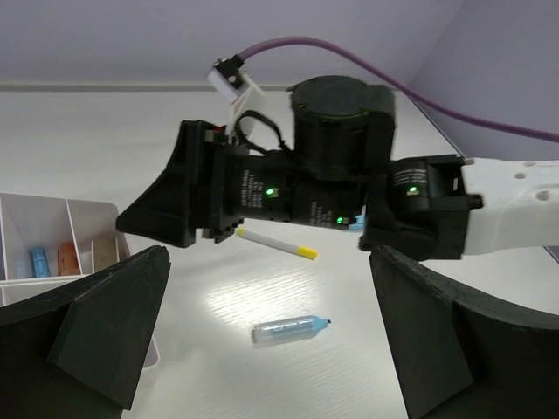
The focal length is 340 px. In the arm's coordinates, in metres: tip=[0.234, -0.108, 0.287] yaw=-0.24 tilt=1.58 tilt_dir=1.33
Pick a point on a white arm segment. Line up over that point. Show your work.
White arm segment: at (519, 191)
Where the gripper would land: (198, 393)
Error right in the picture ≈ 0.170 m
Error up in the picture ≈ 0.072 m
Picture right, in the arm's axes = (cos(yaw), sin(yaw)) = (cos(-0.24), sin(-0.24)) = (0.971, -0.238)
Picture up, in the arm's axes = (-sin(yaw), cos(yaw)) = (0.238, 0.971)
Move = error right × picture right + error up × picture up = 0.170 × (0.971, -0.238) + 0.072 × (0.238, 0.971) = (0.182, 0.029) m
New position = tip + move = (0.234, -0.108) + (0.182, 0.029) = (0.416, -0.079) m
Distance to move = √(0.182² + 0.029²) = 0.184 m
Lined up before moving (within 0.02 m)? 0.184 ≥ 0.02, so no
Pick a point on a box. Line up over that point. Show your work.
Box: at (47, 223)
Where the gripper would land: (198, 393)
Error right in the picture ≈ -0.187 m
Error up in the picture ≈ 0.140 m
Picture right, in the arm's axes = (cos(yaw), sin(yaw)) = (cos(-0.24), sin(-0.24)) = (0.971, -0.238)
Picture up, in the arm's axes = (-sin(yaw), cos(yaw)) = (0.238, 0.971)
Move = error right × picture right + error up × picture up = -0.187 × (0.971, -0.238) + 0.140 × (0.238, 0.971) = (-0.148, 0.180) m
New position = tip + move = (0.234, -0.108) + (-0.148, 0.180) = (0.086, 0.072) m
Distance to move = √((-0.148)² + 0.180²) = 0.233 m
Lined up before moving (within 0.02 m)? 0.233 ≥ 0.02, so no
